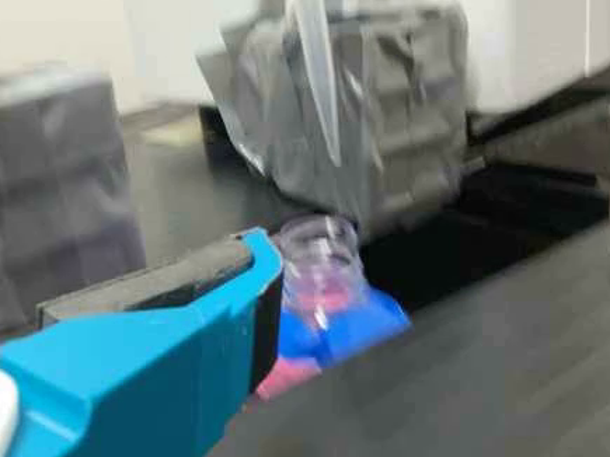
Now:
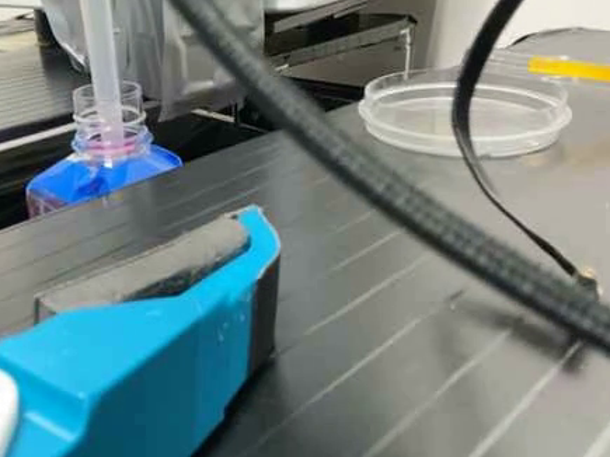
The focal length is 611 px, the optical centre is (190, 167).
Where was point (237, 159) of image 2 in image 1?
[474, 316]
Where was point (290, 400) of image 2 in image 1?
out of view
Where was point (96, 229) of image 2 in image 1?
[337, 423]
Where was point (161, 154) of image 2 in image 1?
[380, 303]
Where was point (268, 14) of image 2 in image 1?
[470, 114]
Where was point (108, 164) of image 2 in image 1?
[325, 321]
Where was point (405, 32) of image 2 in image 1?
out of view
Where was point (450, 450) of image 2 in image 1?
out of view
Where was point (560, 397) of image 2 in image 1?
out of view
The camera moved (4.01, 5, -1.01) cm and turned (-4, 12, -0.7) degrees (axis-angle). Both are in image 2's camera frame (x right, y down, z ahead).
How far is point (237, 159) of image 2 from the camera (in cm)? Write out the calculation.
In image 1: (474, 316)
Lens distortion: small
Corrected for the turn = (474, 316) rotated by (4, -12, 0.7) degrees = (326, 265)
Disparity in y = 265 - 159 = 106 px
Pixels from centre = 265 - 167 = 98 px
Depth = (focal length * move down - pixels from centre * move ahead) / disparity = (611 * 5 - 98 * (-1.01)) / 106 = (3055 - (-98.98)) / 106 = 3153.98 / 106 = 29.8 cm
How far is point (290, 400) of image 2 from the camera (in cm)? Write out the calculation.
In image 1: out of view, so can't triangulate
Depth by eye ~ 14.3 cm
